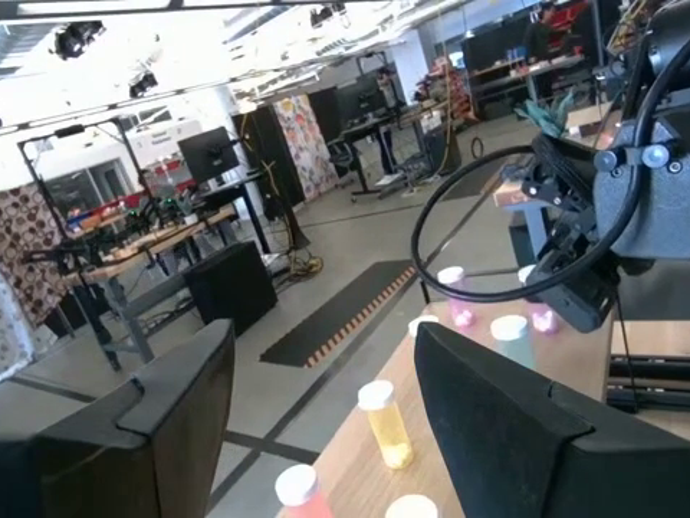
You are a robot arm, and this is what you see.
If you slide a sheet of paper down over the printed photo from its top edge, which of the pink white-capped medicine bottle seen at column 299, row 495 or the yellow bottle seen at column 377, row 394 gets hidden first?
the yellow bottle

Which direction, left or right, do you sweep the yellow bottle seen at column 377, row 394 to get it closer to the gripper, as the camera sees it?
left

